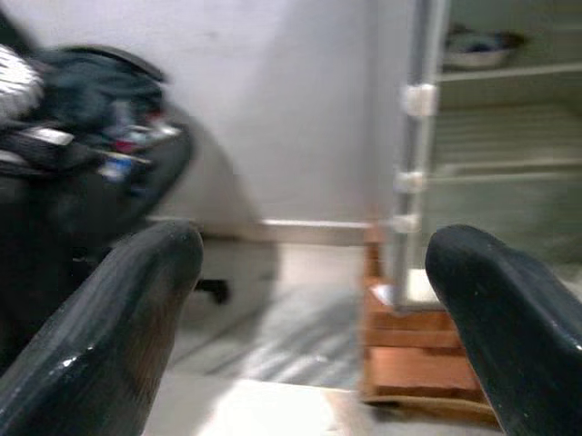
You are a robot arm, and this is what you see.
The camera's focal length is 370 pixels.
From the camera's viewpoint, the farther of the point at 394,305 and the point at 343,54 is the point at 343,54.
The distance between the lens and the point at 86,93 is 31 inches.
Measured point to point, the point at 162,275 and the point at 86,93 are 35 inches apart.
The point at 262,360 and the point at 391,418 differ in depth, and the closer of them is the point at 391,418.
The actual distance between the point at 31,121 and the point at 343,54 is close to 27 inches.
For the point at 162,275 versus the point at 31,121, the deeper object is the point at 31,121.
